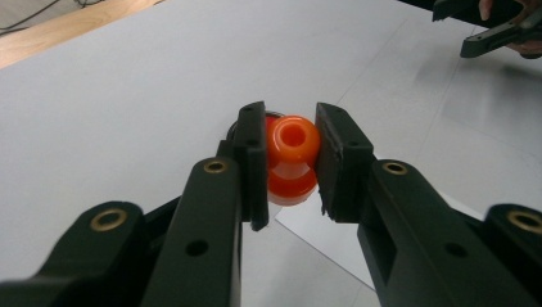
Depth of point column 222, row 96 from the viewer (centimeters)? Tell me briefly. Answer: Looking through the camera, point column 222, row 96 is about 28.4 centimeters away.
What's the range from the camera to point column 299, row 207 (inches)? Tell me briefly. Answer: The z-distance from the camera to point column 299, row 207 is 8.4 inches.
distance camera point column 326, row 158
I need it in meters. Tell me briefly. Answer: Point column 326, row 158 appears at a camera distance of 0.096 meters.
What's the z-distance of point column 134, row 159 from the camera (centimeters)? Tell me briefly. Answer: The range from the camera to point column 134, row 159 is 22.7 centimeters.
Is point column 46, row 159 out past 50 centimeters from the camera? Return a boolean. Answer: false
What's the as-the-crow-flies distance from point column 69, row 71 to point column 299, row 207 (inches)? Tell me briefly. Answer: The Euclidean distance from point column 69, row 71 to point column 299, row 207 measures 10.8 inches.
